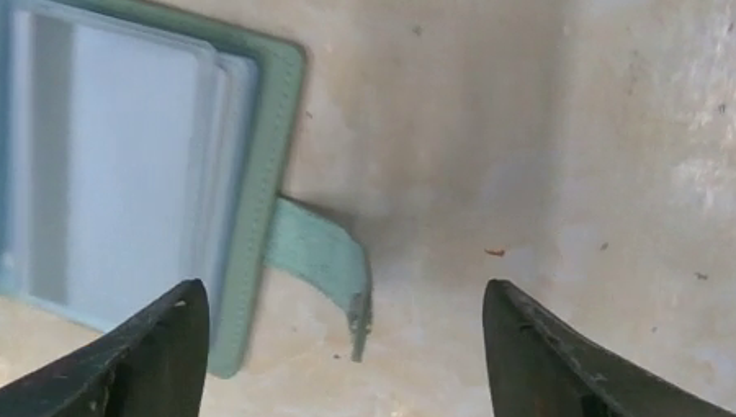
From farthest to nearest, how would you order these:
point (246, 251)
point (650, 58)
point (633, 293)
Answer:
point (246, 251) > point (633, 293) > point (650, 58)

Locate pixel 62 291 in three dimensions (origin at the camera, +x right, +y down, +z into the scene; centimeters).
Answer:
(-9.5, 2.6, 22.0)

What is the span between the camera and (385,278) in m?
0.197

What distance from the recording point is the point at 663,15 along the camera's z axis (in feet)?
0.521

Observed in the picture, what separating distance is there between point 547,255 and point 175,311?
0.103 metres

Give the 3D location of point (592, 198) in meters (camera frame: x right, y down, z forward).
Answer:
(0.056, -0.003, 0.177)

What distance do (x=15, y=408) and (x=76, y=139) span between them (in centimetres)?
13.0

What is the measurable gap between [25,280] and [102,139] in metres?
0.061

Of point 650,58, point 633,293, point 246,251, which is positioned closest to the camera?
point 650,58

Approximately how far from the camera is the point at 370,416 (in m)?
0.215

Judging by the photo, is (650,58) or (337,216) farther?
(337,216)

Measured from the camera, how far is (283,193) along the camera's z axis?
7.69 inches

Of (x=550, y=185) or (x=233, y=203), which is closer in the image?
(x=550, y=185)

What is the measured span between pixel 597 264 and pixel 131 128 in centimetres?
12.8

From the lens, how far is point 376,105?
18.1cm

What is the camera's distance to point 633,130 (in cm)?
16.9

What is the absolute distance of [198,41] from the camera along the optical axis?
18.2 centimetres

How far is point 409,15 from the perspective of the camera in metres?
0.171

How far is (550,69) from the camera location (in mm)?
168

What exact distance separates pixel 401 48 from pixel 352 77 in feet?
0.048

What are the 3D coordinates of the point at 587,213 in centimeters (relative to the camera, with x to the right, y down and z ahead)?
(5.5, 0.1, 17.8)

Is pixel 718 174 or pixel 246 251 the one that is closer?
pixel 718 174

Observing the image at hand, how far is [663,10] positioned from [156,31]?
124 mm
